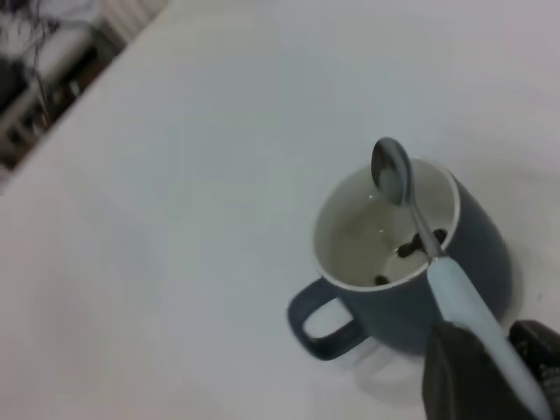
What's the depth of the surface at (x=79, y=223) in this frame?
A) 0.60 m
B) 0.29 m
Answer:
A
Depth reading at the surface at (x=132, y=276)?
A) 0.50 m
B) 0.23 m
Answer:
A
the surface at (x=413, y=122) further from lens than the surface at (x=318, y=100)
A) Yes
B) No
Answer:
B
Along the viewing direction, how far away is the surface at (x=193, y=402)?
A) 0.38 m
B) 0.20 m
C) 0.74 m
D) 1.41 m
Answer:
A
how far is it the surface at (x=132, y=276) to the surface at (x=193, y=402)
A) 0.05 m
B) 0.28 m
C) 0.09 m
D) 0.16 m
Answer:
D
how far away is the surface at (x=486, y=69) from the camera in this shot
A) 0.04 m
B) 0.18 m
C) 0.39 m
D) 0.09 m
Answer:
C
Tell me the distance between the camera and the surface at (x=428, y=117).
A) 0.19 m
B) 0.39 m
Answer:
B
